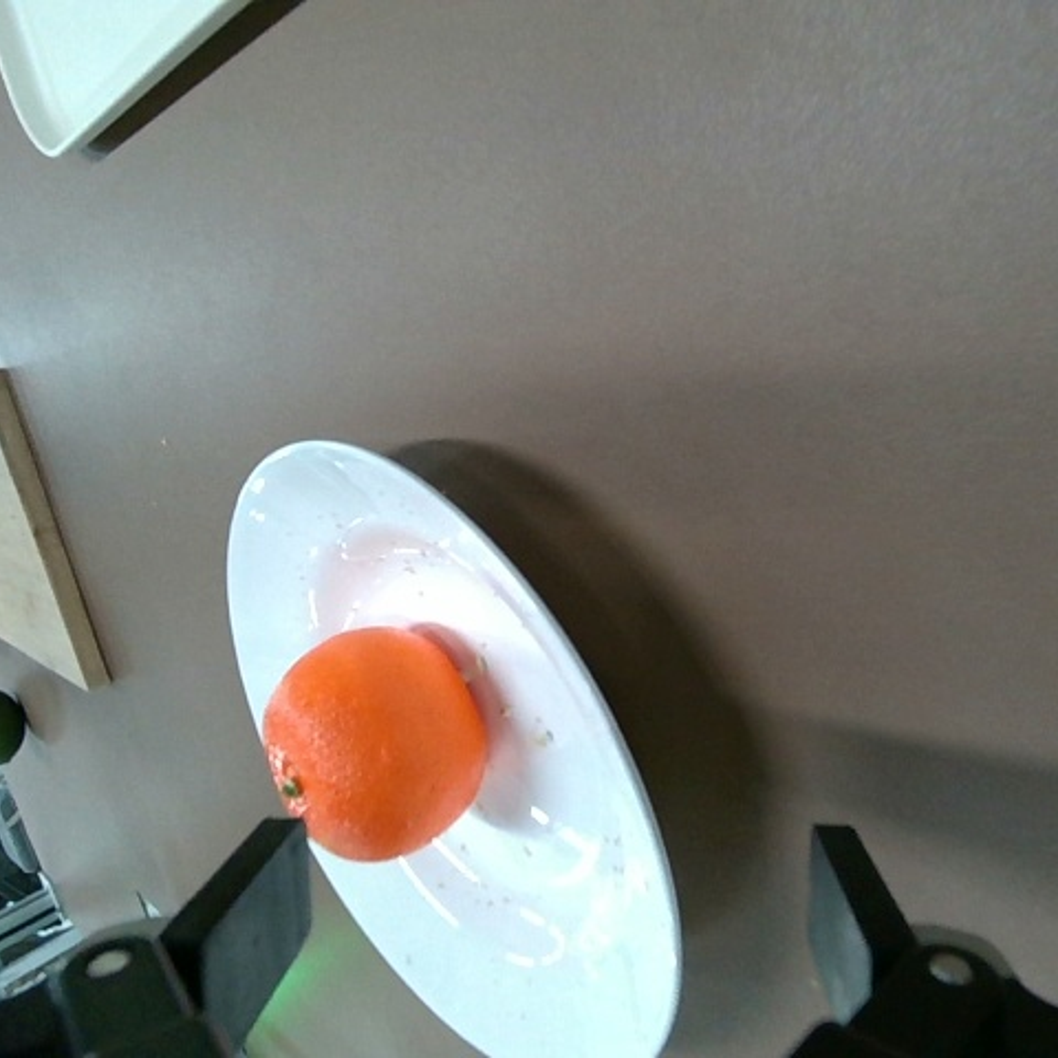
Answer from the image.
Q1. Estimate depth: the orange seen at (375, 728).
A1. Its depth is about 257 mm.

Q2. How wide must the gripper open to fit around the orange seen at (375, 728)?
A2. roughly 64 mm

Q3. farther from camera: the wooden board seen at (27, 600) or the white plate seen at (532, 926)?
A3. the wooden board

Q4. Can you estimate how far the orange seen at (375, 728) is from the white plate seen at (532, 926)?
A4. It's about 100 mm.

